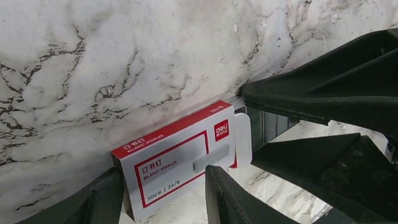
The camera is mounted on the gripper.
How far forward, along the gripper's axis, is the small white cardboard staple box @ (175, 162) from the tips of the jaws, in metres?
0.008 m

